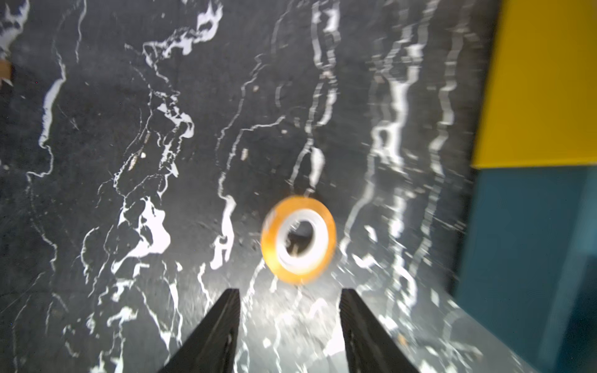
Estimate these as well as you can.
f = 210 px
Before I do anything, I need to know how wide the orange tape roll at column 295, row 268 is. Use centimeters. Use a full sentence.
The orange tape roll at column 295, row 268 is roughly 5.5cm across.
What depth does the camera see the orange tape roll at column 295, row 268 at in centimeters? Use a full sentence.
The estimated depth of the orange tape roll at column 295, row 268 from the camera is 15.0cm.
